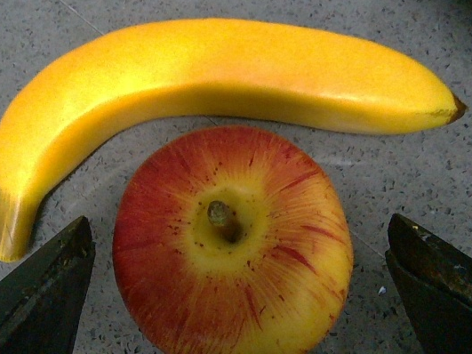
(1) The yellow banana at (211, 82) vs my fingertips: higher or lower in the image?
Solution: higher
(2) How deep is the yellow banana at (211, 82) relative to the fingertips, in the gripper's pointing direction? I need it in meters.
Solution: approx. 0.053 meters
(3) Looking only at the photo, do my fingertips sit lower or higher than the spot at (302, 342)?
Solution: higher
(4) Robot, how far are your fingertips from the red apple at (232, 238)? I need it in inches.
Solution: approx. 0.6 inches
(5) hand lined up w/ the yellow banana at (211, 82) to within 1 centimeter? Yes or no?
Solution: no
